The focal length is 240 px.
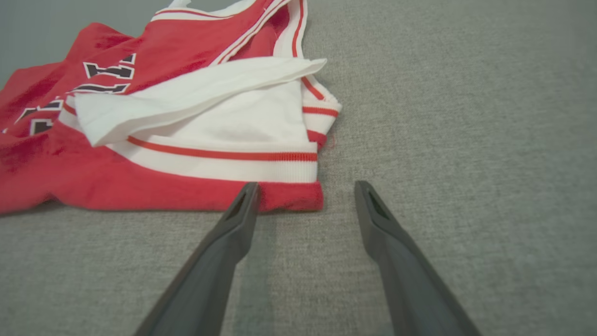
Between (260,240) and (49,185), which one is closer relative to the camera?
(260,240)

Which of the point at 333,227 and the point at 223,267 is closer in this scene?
the point at 223,267

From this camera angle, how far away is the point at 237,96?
12.3 centimetres

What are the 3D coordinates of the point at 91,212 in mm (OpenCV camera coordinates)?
(-113, 24, 127)

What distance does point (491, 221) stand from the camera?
0.089 metres

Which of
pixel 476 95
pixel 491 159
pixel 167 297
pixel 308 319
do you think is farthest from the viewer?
pixel 476 95

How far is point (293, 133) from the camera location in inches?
4.05

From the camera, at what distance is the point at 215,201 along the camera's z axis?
108 millimetres

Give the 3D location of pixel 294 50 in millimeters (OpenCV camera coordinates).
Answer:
(-3, -85, 172)

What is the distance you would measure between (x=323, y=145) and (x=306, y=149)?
26mm

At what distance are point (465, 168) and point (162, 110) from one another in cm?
14.3

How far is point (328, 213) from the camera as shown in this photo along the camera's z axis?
0.334 ft

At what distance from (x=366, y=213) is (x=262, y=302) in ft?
0.166

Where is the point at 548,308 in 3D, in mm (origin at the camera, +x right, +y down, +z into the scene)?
(82, 46, 73)

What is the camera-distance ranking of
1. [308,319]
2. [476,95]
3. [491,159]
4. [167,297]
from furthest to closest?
1. [476,95]
2. [491,159]
3. [308,319]
4. [167,297]

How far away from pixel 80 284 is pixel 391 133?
0.164 metres

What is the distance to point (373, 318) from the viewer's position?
8.0 cm

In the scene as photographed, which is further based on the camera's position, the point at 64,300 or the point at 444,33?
the point at 444,33

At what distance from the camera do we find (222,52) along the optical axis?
0.187 metres

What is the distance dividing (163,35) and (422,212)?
255 millimetres

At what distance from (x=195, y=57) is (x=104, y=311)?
17.4 cm

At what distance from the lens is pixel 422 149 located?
0.365 feet

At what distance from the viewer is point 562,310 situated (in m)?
0.072
